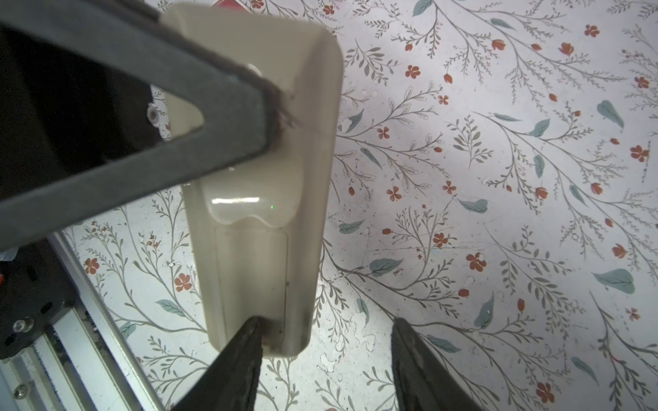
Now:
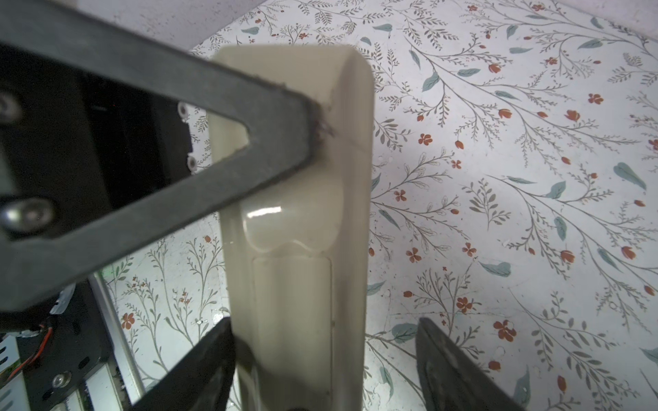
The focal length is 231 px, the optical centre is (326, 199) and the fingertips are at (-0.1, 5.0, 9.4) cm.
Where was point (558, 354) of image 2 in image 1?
[521, 280]
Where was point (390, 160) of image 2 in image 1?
[375, 94]
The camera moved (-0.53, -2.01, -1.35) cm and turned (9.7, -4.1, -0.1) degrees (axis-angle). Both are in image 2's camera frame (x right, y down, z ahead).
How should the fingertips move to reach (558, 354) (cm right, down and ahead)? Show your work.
Match in image 1: (521, 280)
Lens distortion: small, but non-square pixels can throw off triangulation
Depth by eye ≈ 19.2 cm
Right of the camera ≈ 19.4 cm
Down from the camera ≈ 12.1 cm
Offset = (right, down, depth) − fingertips = (19.4, 12.1, 19.2) − (-0.1, 5.0, 9.4) = (19.5, 7.1, 9.8) cm
Between the fingers? no
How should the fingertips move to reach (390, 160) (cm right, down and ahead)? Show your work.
Match in image 1: (375, 94)
Lens distortion: small, but non-square pixels can throw off triangulation
Depth by eye ≈ 27.7 cm
Right of the camera ≈ 7.7 cm
Down from the camera ≈ -4.4 cm
Offset = (right, down, depth) − fingertips = (7.7, -4.4, 27.7) − (-0.1, 5.0, 9.4) = (7.8, -9.4, 18.3) cm
Between the fingers? no
